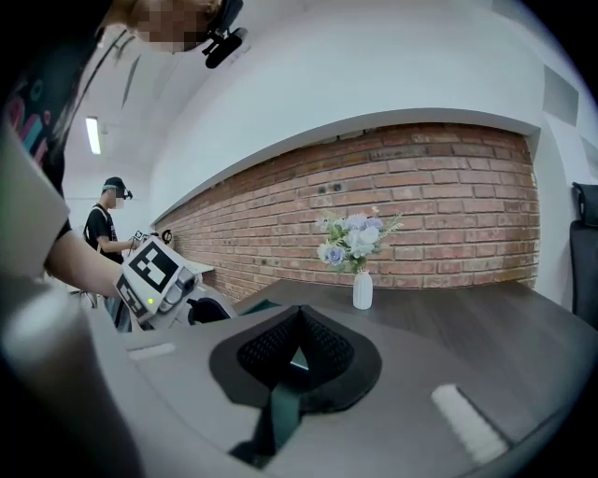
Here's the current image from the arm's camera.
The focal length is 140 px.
Checking the point at (306,166) against the point at (176,250), the one with less depth is the point at (306,166).
Measured from the camera, the farther of the point at (249,238) and the point at (314,231) is the point at (249,238).
The z-distance from the camera to the point at (277,200) is 72.8 cm.
Between the point at (271,205) and the point at (205,194), the greater distance from the camera belongs to the point at (205,194).
